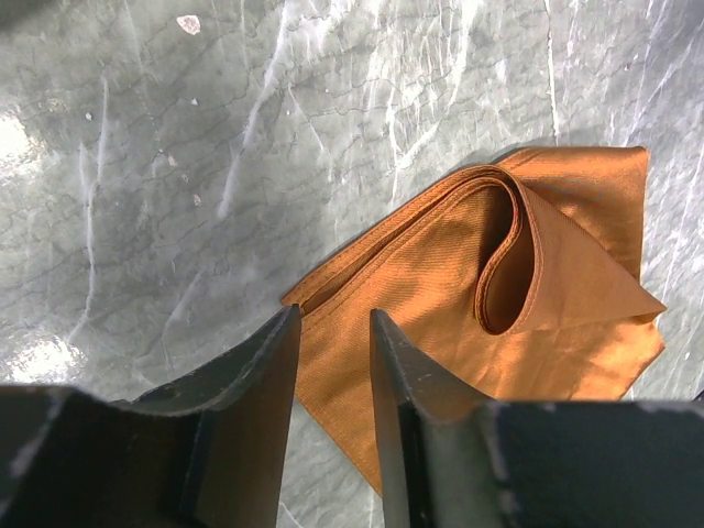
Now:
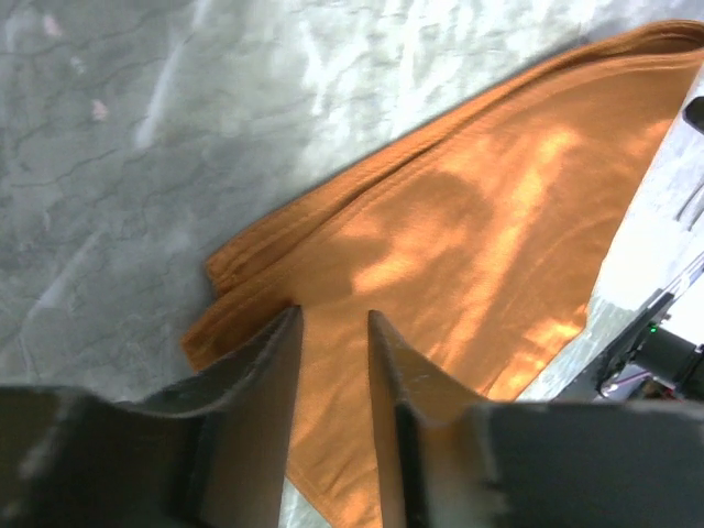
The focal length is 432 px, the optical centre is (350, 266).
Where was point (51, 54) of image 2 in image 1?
[172, 175]
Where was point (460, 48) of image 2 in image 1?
[435, 117]
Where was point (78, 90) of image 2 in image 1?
[186, 191]
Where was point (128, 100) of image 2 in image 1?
[211, 192]
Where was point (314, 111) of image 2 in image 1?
[328, 179]
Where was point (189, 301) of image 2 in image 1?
[261, 316]
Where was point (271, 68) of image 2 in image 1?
[293, 158]
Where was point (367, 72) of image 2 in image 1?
[363, 147]
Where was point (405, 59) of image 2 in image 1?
[391, 134]
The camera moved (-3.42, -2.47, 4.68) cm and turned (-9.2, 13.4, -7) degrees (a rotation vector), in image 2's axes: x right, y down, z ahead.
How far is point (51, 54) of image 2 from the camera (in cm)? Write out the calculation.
Match in image 1: (172, 175)
Lens distortion: small
Corrected for the turn = (172, 175) rotated by (9.2, -13.4, 7) degrees = (44, 47)
Shift in x = 44 − 51 = -7 px, too small to triangulate
Depth ≈ 8.1 cm
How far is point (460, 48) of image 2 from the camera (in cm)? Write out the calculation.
Match in image 1: (435, 117)
Lens distortion: small
Corrected for the turn = (435, 117) rotated by (9.2, -13.4, 7) degrees = (358, 45)
Shift in x = 358 − 460 = -102 px
Pixels from centre = 358 − 350 = 8 px
Depth = (focal length × move right − pixels from centre × move ahead) / shift = (432 × (-3.42) − 8 × 4.68) / (-102) = (-1477.44 − 37.44) / (-102) = -1514.88 / (-102) = 14.9 cm
